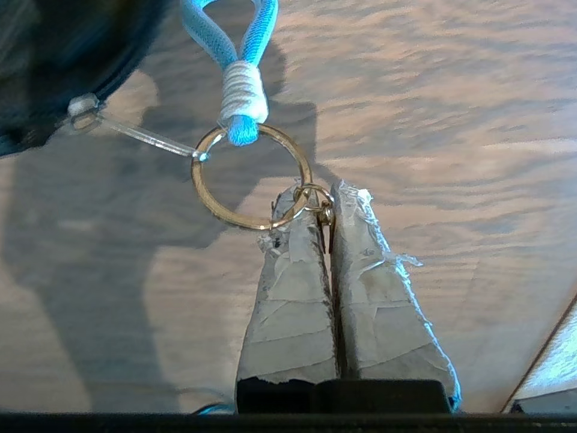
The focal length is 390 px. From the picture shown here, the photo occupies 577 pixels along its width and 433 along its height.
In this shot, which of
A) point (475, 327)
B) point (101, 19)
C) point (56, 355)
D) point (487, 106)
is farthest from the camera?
point (475, 327)

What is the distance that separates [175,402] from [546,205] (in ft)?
1.544

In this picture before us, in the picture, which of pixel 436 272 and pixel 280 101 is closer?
pixel 280 101

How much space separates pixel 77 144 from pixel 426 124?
249 millimetres

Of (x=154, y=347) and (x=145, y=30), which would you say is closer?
(x=145, y=30)

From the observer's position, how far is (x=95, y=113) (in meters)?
0.249

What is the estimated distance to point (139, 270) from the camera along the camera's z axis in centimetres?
33.6

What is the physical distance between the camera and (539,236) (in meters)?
0.400

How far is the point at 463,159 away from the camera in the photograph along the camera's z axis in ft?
1.054

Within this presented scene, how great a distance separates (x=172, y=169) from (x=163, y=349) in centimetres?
22.1

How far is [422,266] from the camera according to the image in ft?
1.298

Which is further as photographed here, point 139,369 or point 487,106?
point 139,369

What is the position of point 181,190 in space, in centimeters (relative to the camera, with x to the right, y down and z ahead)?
(-8.1, -1.9, 29.4)

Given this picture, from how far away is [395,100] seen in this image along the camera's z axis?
279 mm

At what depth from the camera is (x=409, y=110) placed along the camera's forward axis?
11.24 inches

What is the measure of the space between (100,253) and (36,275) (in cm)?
5.8

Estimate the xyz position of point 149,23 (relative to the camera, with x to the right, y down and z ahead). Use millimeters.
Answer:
(-80, -111, 223)

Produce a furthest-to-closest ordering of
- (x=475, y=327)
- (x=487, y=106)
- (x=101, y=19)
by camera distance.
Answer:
(x=475, y=327), (x=487, y=106), (x=101, y=19)

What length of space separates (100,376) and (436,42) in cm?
45.1

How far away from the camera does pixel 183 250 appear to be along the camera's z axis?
0.330 m

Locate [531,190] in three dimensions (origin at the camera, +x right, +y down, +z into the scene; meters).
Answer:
(0.225, -0.024, 0.357)

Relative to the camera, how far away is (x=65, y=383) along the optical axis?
419mm
